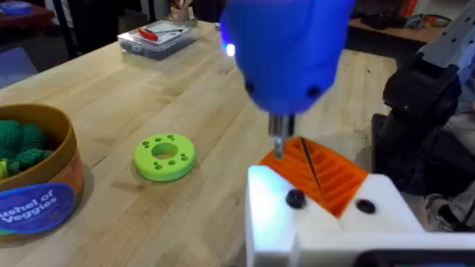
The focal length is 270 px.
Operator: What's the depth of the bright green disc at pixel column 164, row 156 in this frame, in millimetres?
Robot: Estimated at 407 mm.
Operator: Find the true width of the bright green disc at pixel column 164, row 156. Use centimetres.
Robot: Maybe 8.4 cm.
